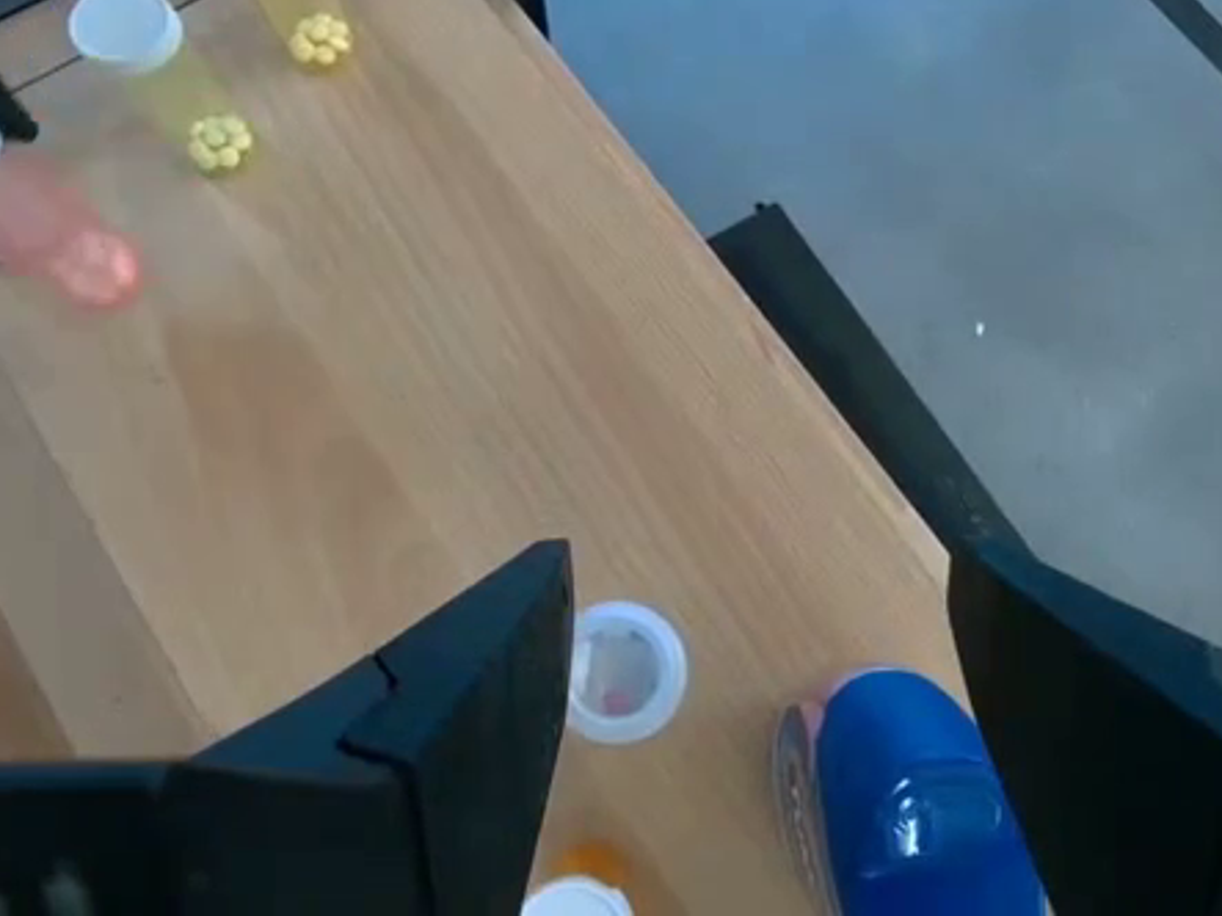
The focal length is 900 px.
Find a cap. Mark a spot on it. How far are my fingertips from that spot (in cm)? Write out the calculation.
Where the fingertips would meet: pixel (777, 572), depth ≈ 10.9 cm
Cap: pixel (125, 23), depth ≈ 23.7 cm
Ahead = object depth − fingertip depth = 23.7 − 10.9 = 12.8 cm
Right of the fingertips ≈ -16.3 cm
Down from the fingertips ≈ -12.5 cm
Distance = √(ahead² + right² + down²) = √(12.8² + (-16.3)² + (-12.5)²) = 24.2 cm
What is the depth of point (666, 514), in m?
0.27
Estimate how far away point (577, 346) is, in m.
0.28
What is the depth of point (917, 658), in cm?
26.4
